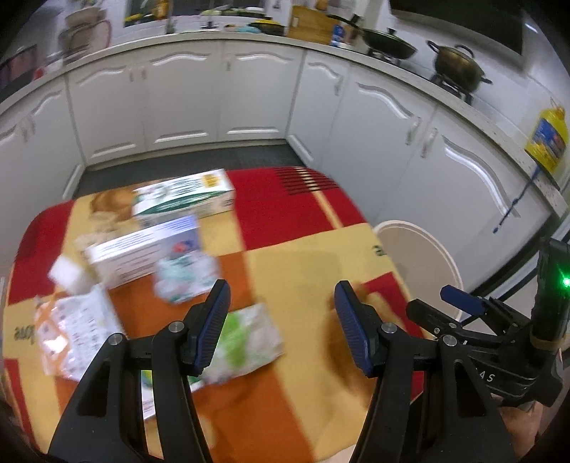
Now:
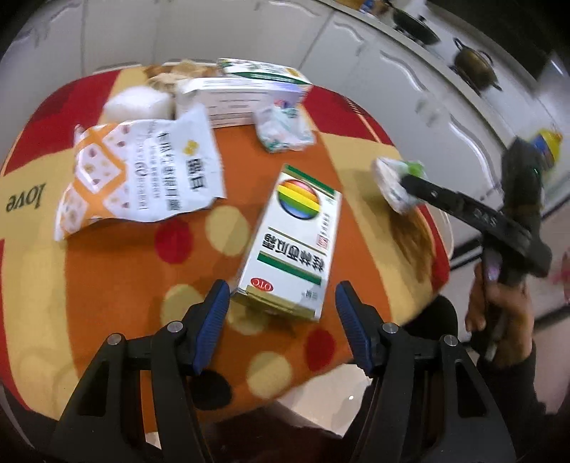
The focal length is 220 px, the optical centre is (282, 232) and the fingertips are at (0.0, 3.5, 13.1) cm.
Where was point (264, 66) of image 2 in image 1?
[176, 187]
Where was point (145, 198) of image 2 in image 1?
[83, 364]
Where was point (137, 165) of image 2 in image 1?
[74, 336]
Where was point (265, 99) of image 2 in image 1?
[163, 247]
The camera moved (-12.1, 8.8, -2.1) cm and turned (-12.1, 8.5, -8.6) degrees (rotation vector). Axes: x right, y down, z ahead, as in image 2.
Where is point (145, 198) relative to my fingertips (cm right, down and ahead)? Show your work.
In image 1: (83, 364)
Lens distortion: too large to triangulate
Depth by eye ≈ 11.6 cm
Right of the camera ≈ -8.4 cm
Down from the camera ≈ -2.1 cm
Offset = (right, down, depth) - fingertips = (-8.4, -2.1, 11.6) - (0.0, 3.5, 13.1) = (-8.4, -5.6, -1.5) cm
Is that point where the fingertips would close? no
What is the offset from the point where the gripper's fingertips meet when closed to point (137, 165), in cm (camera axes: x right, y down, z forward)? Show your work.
In image 1: (74, 336)
Lens distortion: too large to triangulate
Depth by eye ≈ 12.0 cm
Right of the camera ≈ -9.8 cm
Down from the camera ≈ -4.6 cm
Offset = (right, down, depth) - fingertips = (-9.8, -4.6, 12.0) - (0.0, 3.5, 13.1) = (-9.8, -8.1, -1.1) cm
Is that point where the fingertips would close? no
